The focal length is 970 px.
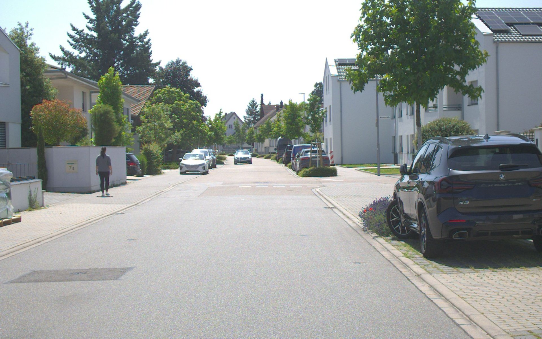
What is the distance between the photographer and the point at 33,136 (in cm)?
4433

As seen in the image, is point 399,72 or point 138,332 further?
point 399,72

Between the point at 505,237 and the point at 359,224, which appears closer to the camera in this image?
the point at 505,237

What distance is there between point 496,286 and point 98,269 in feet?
17.7

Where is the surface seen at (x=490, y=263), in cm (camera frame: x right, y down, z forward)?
(295, 129, 1290)

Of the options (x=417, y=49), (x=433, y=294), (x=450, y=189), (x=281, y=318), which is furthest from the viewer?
(x=417, y=49)

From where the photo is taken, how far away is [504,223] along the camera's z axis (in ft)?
41.3

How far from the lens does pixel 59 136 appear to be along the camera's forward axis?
39.8m

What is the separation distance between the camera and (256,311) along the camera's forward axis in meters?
9.50

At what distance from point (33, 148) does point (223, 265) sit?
1018 inches

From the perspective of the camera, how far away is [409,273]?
12506 millimetres

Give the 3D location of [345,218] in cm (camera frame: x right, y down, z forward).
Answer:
(180, 123, 2277)

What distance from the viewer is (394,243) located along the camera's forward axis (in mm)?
16280

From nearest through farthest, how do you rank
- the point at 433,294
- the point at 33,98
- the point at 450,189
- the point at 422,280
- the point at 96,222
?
the point at 433,294
the point at 422,280
the point at 450,189
the point at 96,222
the point at 33,98

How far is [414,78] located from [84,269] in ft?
25.4

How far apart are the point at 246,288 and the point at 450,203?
10.7ft

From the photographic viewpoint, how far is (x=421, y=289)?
11.0 m

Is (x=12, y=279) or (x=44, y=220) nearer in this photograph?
(x=12, y=279)

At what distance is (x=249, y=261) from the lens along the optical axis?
1363 cm

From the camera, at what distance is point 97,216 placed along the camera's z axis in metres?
24.6

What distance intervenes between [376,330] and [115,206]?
2124 centimetres

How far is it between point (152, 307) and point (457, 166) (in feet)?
16.6

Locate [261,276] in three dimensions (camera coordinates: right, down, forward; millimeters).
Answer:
(-96, 1371, 12052)
